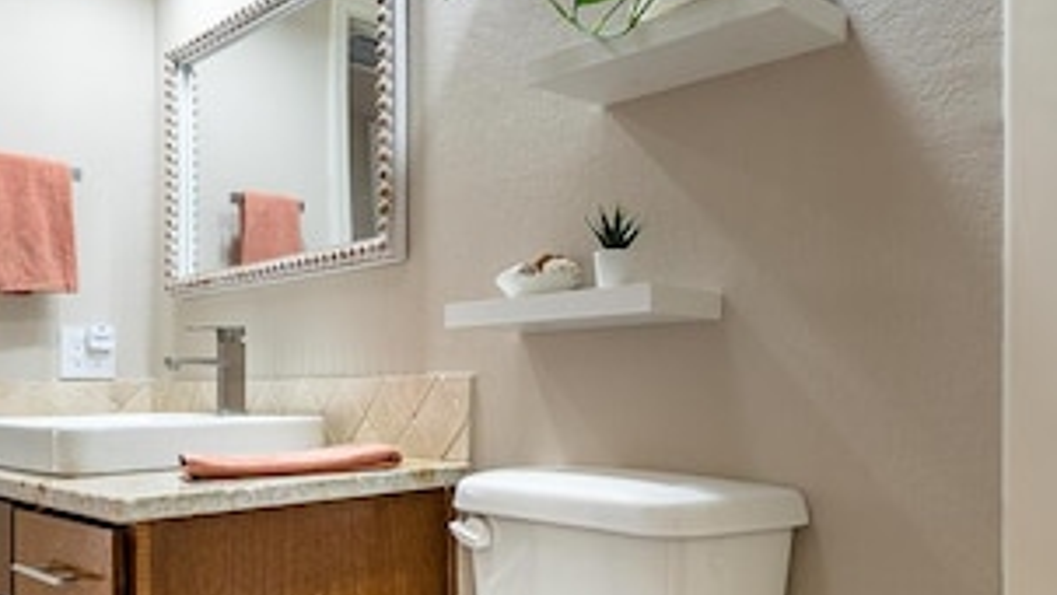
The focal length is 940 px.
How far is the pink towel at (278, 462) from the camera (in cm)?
131.8
